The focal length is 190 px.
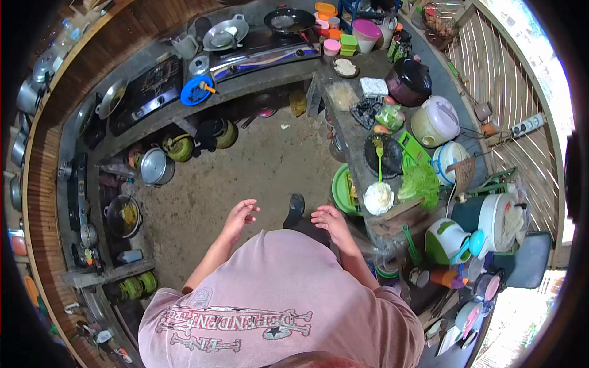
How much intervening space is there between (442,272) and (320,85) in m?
1.252

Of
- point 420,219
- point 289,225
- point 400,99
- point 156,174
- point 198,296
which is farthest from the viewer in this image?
point 156,174

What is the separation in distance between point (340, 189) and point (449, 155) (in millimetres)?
785

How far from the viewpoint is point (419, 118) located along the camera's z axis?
89.6 centimetres

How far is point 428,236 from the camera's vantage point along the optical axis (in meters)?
0.591

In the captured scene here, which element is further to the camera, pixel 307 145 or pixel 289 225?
pixel 307 145

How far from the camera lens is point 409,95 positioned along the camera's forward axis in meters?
0.924

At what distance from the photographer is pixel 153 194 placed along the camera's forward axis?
5.405 feet

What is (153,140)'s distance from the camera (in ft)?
4.828

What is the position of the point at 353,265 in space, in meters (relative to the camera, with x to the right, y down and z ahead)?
(0.183, 0.264, 0.501)

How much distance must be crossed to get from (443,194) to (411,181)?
0.300 meters

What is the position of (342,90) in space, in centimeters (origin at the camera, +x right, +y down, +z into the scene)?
(30.3, -52.7, 103.3)

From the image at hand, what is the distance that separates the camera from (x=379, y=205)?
0.840m

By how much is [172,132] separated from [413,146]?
6.247 ft

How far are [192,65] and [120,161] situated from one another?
1.468 m

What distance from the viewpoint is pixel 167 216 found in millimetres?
1587

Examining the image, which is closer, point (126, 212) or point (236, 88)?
point (236, 88)

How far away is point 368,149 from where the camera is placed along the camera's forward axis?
0.932m

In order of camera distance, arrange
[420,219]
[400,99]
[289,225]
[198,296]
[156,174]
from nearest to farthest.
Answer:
[198,296] → [420,219] → [400,99] → [289,225] → [156,174]

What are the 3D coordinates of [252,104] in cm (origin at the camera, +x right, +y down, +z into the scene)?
(-39.6, -72.5, 174.6)

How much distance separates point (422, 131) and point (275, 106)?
1.373 meters

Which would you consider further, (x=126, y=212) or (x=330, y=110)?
(x=126, y=212)

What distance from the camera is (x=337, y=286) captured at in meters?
0.279
